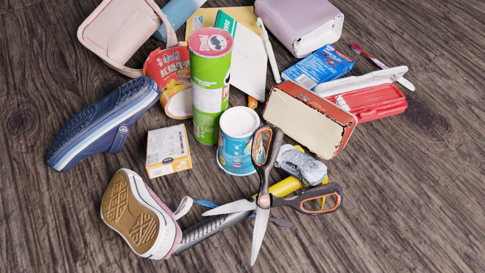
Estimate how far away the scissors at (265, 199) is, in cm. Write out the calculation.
Edge pixels: (282, 131), (202, 215)
Actual span across the line of sight ~ 18.5 cm
Span in pixels = sqrt((282 - 202)**2 + (215 - 131)**2) = 116 px
Focal length ~ 350 px
Depth = focal length * actual span / span in pixels = 350 * 18.5 / 116 = 55.8 cm
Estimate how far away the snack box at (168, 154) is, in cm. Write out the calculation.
Edge pixels: (160, 128), (170, 173)
Actual span across the line of sight ~ 8.7 cm
Span in pixels = sqrt((170 - 160)**2 + (173 - 128)**2) = 46 px
Depth = focal length * actual span / span in pixels = 350 * 8.7 / 46 = 66.2 cm
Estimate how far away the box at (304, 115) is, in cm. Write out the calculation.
Edge pixels: (268, 97), (347, 142)
Actual span across the line of sight ~ 17.5 cm
Span in pixels = sqrt((347 - 268)**2 + (142 - 97)**2) = 91 px
Depth = focal length * actual span / span in pixels = 350 * 17.5 / 91 = 67.3 cm
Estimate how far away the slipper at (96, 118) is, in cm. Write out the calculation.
Edge pixels: (46, 163), (159, 93)
Actual span across the line of sight ~ 25.8 cm
Span in pixels = sqrt((159 - 46)**2 + (163 - 93)**2) = 133 px
Depth = focal length * actual span / span in pixels = 350 * 25.8 / 133 = 67.9 cm
